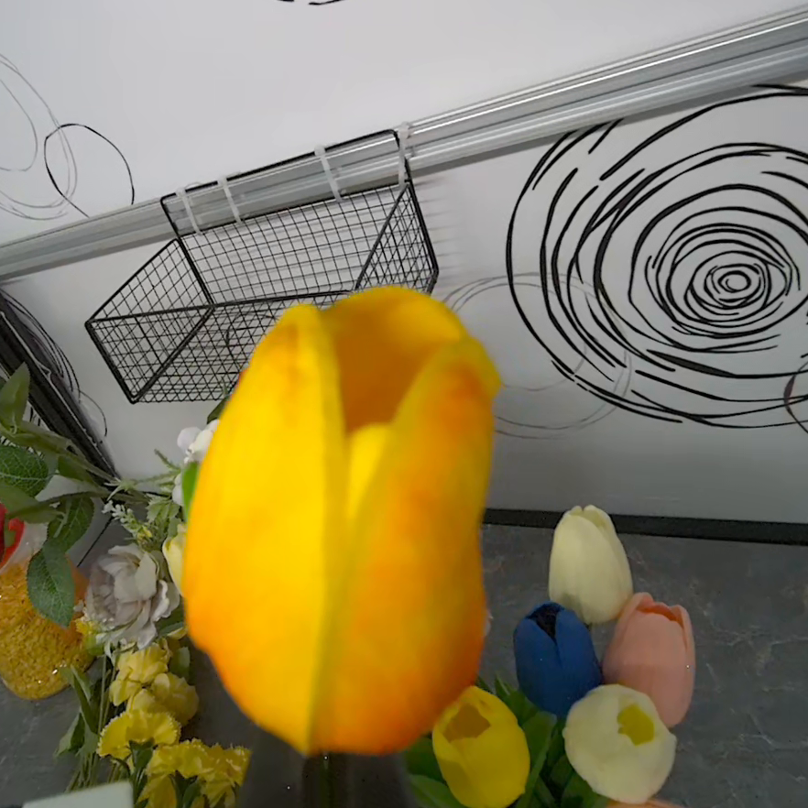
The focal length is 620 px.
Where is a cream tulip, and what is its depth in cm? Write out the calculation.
Position in the image: (589, 562)
Edge pixels: (550, 565), (628, 565)
Size in pixels = 628 − 550 = 78 px
Real size ≈ 3.1 cm
Depth = focal length × real size / size in pixels = 620 × 3.1 / 78 = 24.6 cm
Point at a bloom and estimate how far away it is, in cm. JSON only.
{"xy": [619, 741], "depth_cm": 20.7}
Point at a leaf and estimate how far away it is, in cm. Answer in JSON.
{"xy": [51, 573], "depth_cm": 38.5}
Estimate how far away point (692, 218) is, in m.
0.48
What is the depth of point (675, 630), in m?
0.24
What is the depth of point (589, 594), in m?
0.25
